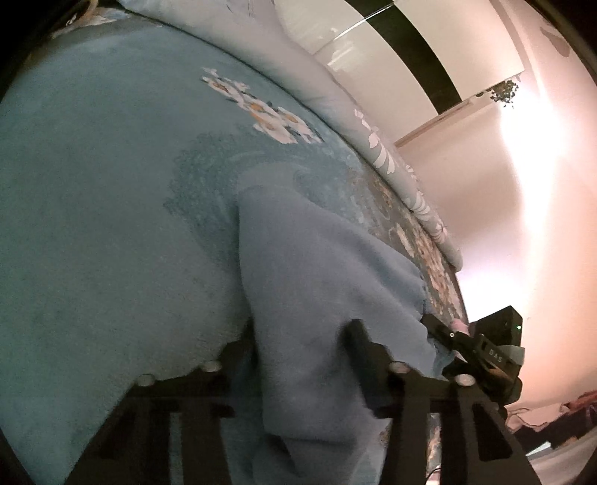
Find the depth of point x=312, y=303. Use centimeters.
12.1 centimeters
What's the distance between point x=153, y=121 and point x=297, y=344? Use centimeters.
20.6 centimeters
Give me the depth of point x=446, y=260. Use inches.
37.6 inches
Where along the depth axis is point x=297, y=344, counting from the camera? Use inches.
4.2 inches
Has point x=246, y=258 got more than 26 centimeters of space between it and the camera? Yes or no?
no
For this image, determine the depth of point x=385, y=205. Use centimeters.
48.1 centimeters
